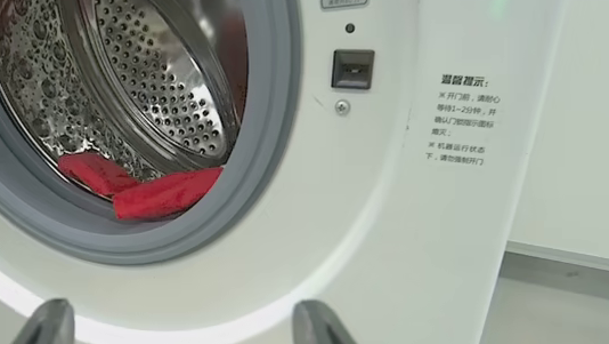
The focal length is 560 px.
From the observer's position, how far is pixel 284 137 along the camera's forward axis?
352 mm

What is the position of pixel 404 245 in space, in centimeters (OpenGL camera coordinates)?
(5.5, -4.2, -34.0)

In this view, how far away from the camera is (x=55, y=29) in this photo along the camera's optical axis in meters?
0.678

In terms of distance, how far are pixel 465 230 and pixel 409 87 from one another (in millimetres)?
82

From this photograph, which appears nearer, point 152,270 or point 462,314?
point 462,314

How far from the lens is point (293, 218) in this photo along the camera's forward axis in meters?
0.371

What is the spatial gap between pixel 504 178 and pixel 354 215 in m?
0.083

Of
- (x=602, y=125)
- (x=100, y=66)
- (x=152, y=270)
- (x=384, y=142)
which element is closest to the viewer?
(x=384, y=142)

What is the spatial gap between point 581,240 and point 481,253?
2.149 ft

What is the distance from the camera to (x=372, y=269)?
0.350 meters

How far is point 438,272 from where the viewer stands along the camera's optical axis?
0.342 meters

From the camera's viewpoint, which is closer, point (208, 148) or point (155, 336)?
point (155, 336)

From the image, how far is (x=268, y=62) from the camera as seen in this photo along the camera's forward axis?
13.06 inches

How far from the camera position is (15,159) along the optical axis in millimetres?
465

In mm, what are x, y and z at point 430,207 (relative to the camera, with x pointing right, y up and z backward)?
(65, -20, -329)

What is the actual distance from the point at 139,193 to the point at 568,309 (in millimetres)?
718

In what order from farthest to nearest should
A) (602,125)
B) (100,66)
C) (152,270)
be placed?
(602,125)
(100,66)
(152,270)

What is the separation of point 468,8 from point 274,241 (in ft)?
0.566

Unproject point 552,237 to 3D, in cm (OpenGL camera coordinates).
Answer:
(35.1, -9.9, -92.2)

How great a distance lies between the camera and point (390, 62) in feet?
1.056

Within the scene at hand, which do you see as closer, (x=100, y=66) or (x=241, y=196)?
(x=241, y=196)

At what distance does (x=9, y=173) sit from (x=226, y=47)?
0.338 metres

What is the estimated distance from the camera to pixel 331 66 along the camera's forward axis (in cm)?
33.1
